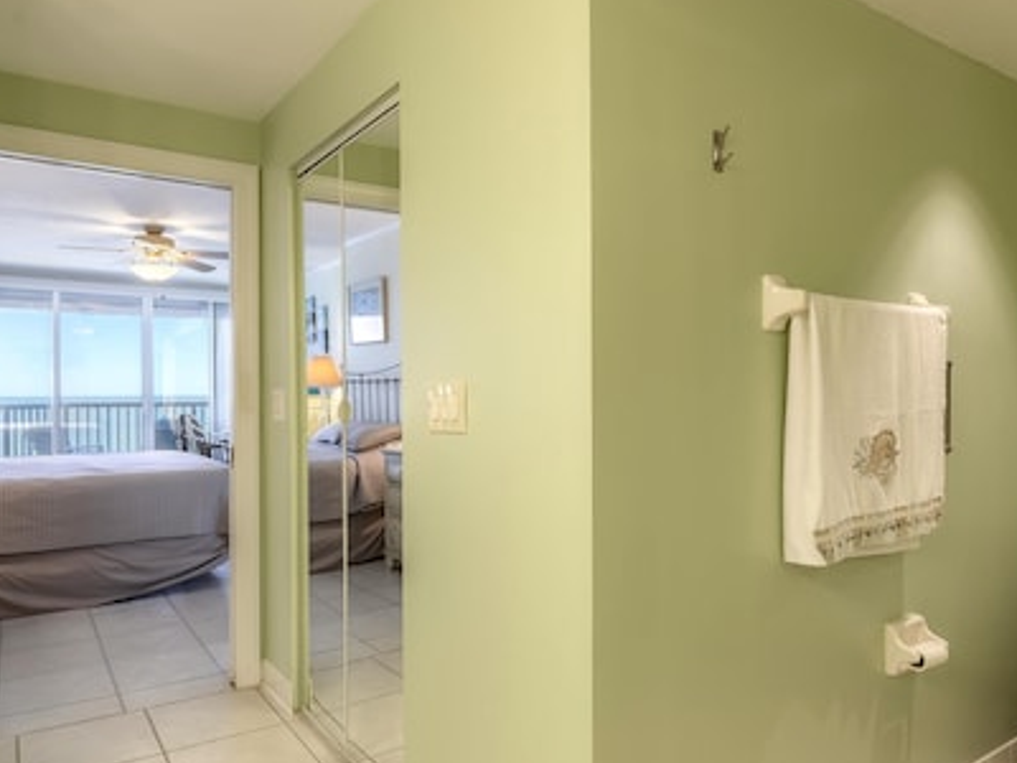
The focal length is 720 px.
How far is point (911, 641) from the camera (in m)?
1.839
